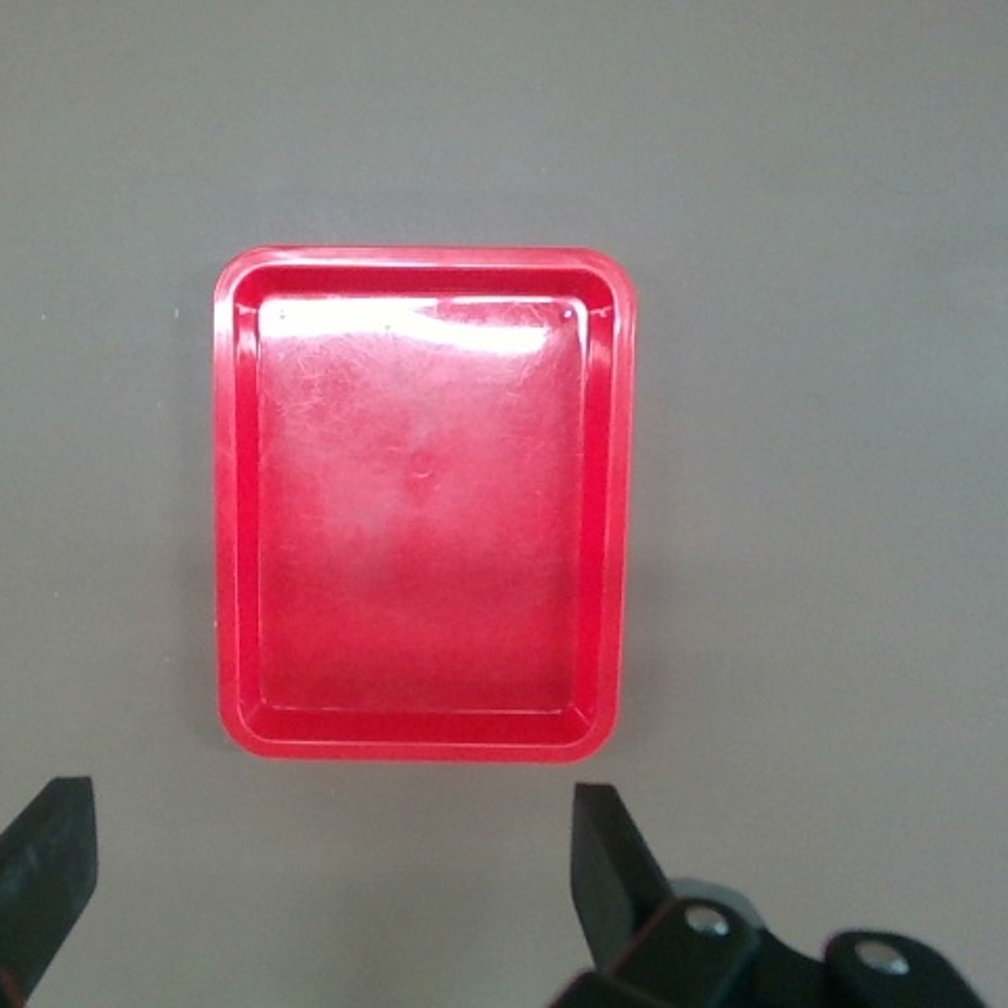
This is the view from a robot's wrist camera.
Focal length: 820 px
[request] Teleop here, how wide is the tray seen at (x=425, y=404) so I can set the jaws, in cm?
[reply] 26.3 centimetres, roughly.
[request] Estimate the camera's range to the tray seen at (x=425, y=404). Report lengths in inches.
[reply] Looks like 21.3 inches.
